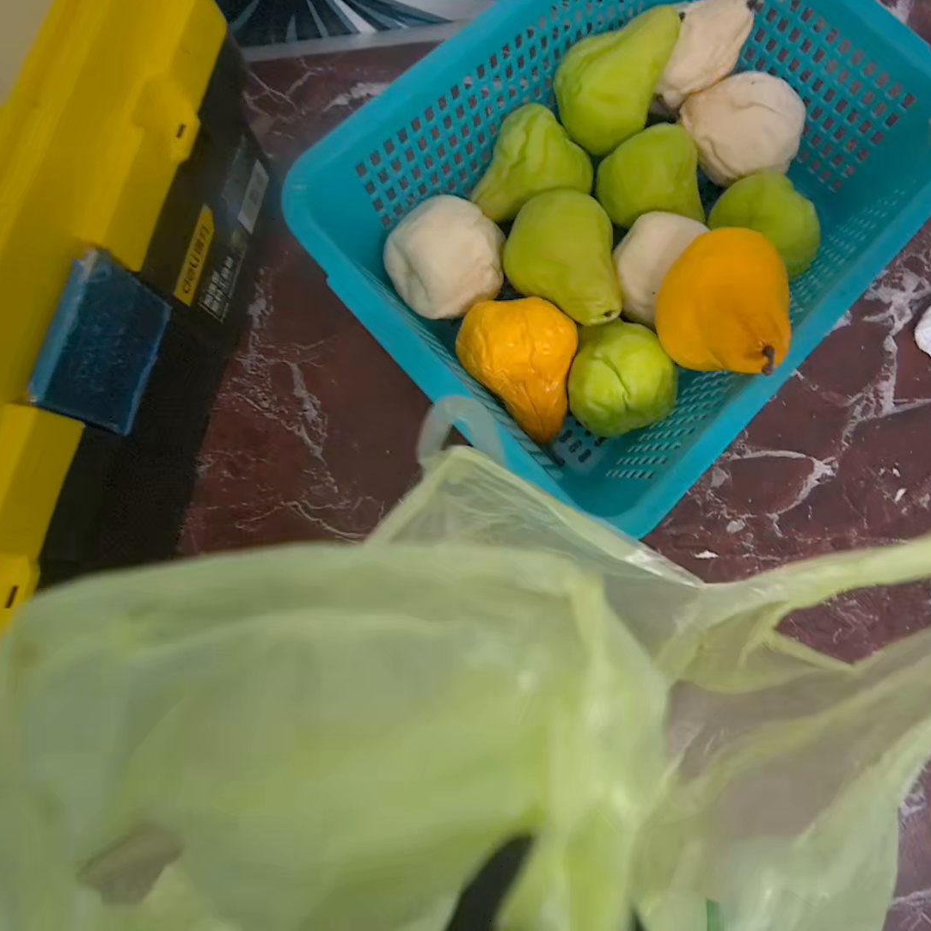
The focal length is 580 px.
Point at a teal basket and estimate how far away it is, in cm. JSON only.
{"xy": [894, 141], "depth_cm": 38.3}
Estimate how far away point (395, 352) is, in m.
0.296
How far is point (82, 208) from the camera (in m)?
0.244
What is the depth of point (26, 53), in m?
0.239
